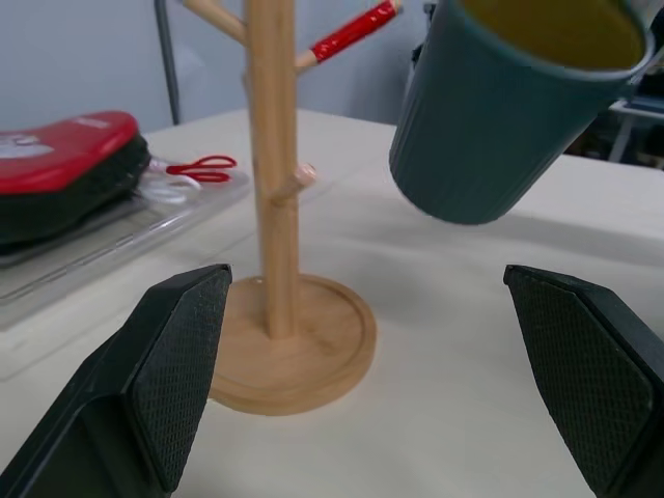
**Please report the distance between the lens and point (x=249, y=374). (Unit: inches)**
9.7 in.

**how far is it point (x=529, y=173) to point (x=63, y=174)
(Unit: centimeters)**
36.2 cm.

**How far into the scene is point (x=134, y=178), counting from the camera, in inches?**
16.6 in.

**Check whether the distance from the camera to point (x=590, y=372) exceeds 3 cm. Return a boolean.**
True

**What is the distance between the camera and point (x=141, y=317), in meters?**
0.068 m.

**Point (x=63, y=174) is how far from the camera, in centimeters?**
34.9 cm.

